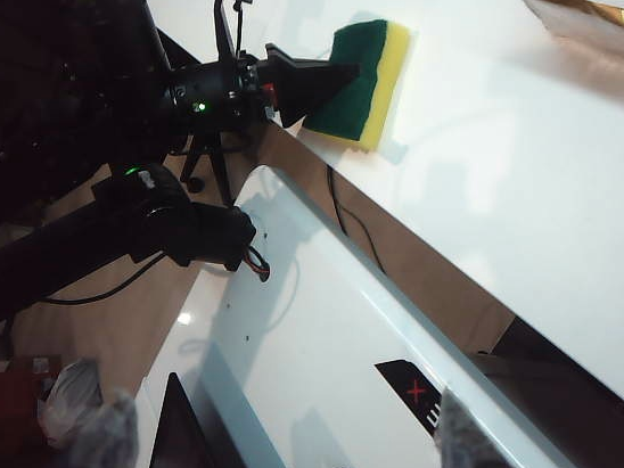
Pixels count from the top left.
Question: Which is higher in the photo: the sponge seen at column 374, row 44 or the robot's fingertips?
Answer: The sponge seen at column 374, row 44 is higher in the photo.

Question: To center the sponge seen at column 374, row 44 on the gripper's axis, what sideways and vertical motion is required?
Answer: Go 0.03 m to the right and 0.04 m down.

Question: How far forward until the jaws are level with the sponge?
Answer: About 0.39 m.

